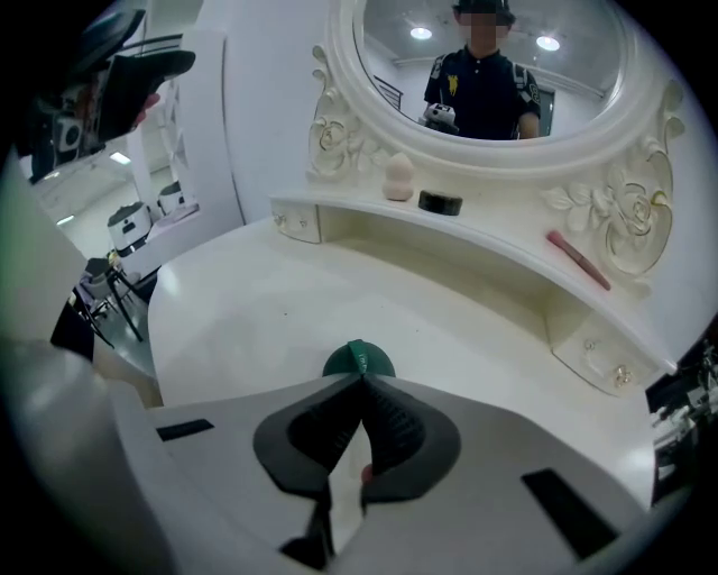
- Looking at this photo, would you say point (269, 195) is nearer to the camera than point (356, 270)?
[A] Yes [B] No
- B
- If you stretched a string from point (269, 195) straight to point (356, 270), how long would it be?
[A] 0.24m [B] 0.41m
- A
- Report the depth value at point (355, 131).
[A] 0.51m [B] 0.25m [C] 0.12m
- B
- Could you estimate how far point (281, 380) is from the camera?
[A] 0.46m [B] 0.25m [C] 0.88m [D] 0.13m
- D
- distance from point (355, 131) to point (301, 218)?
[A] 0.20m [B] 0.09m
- A
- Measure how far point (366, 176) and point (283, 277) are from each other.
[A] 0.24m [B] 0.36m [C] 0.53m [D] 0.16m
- A
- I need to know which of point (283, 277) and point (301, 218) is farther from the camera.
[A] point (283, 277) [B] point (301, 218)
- B
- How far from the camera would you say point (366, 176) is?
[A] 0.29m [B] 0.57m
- A
